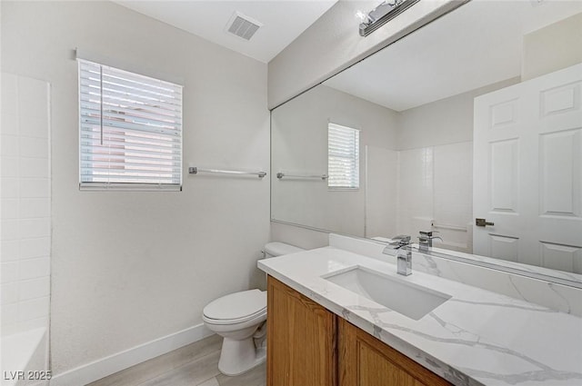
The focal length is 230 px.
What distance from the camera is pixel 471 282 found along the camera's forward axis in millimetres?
959

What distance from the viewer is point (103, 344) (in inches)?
59.8

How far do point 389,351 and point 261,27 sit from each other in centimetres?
210

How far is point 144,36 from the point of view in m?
1.65

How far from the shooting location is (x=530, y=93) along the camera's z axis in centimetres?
83

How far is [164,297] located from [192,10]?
207cm

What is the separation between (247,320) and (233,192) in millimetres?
1027

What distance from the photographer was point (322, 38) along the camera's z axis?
1.65m

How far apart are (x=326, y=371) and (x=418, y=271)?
0.62 meters

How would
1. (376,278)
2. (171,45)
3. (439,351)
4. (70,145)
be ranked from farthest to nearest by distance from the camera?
(171,45), (70,145), (376,278), (439,351)

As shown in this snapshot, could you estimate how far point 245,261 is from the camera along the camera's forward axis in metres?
2.14

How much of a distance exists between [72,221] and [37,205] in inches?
6.9

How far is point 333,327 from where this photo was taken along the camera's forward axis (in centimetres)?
85

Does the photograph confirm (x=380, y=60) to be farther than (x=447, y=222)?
Yes

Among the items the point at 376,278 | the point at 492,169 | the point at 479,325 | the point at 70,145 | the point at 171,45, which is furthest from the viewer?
the point at 171,45

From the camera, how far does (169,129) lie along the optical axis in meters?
1.76

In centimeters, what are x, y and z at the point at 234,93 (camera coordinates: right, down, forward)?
(-51, -89, 208)

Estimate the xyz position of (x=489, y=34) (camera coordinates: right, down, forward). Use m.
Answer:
(0.78, -0.63, 0.92)

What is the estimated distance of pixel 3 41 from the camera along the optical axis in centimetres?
125

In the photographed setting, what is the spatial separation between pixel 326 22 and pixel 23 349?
2.57 m

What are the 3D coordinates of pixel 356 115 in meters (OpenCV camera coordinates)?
(0.42, -0.50, 1.51)

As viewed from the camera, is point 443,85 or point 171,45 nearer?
point 443,85

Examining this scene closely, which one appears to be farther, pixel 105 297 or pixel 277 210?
pixel 277 210
